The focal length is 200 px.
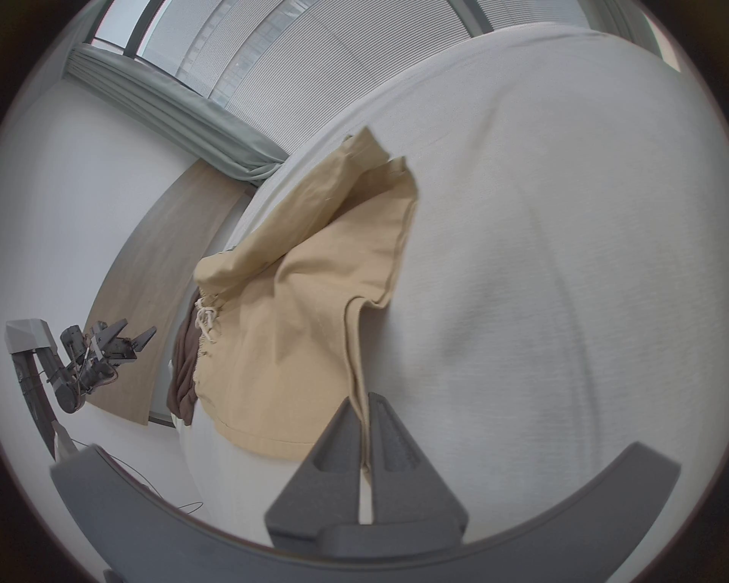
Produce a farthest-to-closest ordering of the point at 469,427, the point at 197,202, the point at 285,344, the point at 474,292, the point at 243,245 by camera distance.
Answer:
the point at 197,202
the point at 243,245
the point at 285,344
the point at 474,292
the point at 469,427

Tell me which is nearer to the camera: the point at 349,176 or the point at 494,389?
the point at 494,389

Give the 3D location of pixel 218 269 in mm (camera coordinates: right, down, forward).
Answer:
(-183, -29, 212)

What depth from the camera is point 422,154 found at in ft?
0.48

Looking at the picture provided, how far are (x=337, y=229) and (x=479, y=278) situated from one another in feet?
0.32

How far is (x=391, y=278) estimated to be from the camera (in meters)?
0.11

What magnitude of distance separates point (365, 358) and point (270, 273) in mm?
154

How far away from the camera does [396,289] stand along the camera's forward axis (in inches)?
4.27

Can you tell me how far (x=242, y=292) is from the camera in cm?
25.6

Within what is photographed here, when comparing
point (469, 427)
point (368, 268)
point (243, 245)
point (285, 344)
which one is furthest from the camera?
point (243, 245)

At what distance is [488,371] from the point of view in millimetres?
63

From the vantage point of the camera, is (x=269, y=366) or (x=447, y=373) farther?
(x=269, y=366)

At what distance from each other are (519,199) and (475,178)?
3.3cm

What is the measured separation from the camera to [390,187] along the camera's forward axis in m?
0.14

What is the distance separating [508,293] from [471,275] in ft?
0.06

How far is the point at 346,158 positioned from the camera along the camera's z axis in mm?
117

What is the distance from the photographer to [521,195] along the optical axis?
0.255 feet

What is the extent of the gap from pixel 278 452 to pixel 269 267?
17.6 centimetres

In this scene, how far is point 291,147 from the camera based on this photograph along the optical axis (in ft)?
3.41

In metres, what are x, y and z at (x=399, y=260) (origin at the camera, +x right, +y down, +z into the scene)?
(0.020, -0.018, 0.114)

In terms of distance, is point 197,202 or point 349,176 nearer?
point 349,176

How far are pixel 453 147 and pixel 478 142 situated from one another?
0.068ft

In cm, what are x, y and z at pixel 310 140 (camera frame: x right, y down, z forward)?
(-27.8, -77.7, 83.5)
